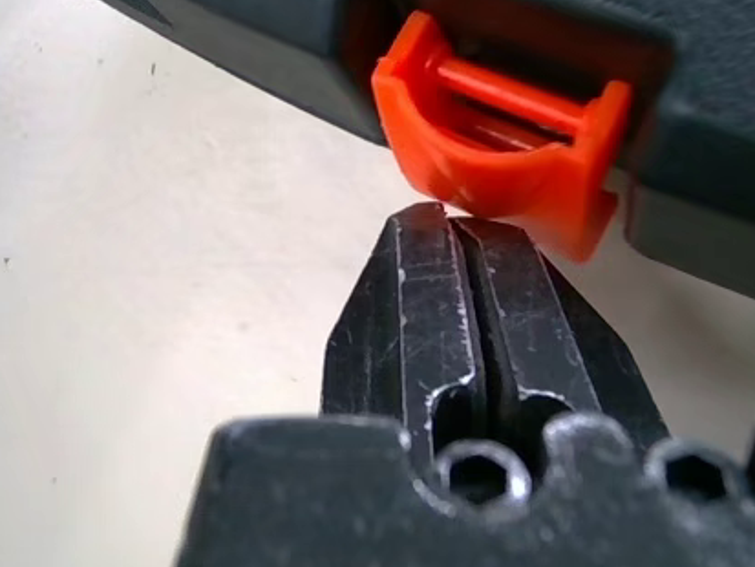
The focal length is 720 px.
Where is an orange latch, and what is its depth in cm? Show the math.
Position in the image: (510, 150)
Opposite edges: (375, 92), (605, 172)
Apparent size = √((605 - 375)² + (172 - 92)²) = 244 px
Actual size ≈ 2.6 cm
Distance = focal length × actual size / apparent size = 720 × 2.6 / 244 = 7.7 cm
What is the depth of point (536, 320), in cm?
7.0
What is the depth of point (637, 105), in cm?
7.1
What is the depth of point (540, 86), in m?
0.08
